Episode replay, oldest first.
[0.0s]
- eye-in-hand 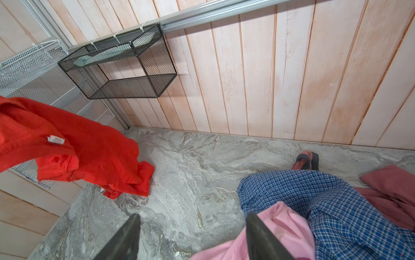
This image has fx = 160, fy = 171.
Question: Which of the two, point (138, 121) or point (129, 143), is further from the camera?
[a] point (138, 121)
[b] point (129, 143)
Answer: [a]

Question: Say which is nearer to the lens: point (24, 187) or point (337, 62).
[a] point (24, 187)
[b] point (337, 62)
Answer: [b]

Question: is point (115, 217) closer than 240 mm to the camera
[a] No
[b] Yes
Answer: [a]

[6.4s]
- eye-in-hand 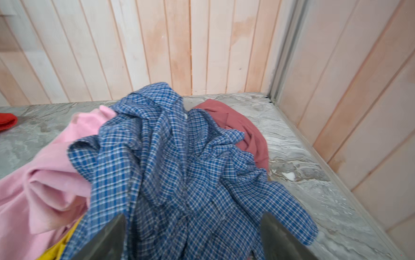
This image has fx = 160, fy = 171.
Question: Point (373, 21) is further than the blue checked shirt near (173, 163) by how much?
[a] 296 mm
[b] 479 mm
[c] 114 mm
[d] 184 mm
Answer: [c]

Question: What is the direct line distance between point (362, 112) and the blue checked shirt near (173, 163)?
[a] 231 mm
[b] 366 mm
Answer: [b]

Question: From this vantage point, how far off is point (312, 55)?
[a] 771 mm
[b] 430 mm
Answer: [b]

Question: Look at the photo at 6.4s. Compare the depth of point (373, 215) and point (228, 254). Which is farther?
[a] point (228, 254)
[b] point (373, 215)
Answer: [b]

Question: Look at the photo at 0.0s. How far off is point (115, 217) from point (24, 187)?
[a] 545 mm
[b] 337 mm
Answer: [b]

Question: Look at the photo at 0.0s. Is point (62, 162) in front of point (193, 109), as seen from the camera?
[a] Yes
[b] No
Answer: [a]

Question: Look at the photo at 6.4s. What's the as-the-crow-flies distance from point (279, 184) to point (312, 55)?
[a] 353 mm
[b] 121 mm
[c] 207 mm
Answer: [a]

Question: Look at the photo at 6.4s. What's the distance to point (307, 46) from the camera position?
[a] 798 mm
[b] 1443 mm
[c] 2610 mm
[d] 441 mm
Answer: [d]

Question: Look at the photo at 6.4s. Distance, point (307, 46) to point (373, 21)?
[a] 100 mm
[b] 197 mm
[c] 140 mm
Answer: [c]

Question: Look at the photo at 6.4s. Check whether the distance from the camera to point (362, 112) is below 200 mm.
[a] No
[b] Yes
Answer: [a]

